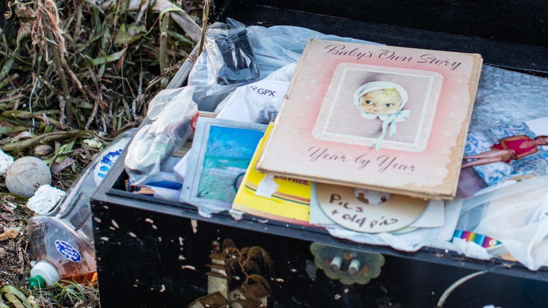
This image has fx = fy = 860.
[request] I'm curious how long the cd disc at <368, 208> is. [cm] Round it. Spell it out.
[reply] eleven centimetres
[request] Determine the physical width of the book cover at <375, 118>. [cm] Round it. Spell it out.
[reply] twenty-three centimetres
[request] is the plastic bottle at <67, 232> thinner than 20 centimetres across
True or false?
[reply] true
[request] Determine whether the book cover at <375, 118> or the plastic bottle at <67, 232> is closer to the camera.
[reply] the book cover
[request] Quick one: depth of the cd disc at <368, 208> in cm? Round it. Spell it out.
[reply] ninety-three centimetres
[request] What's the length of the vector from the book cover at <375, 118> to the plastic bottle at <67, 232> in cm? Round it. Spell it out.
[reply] forty-seven centimetres
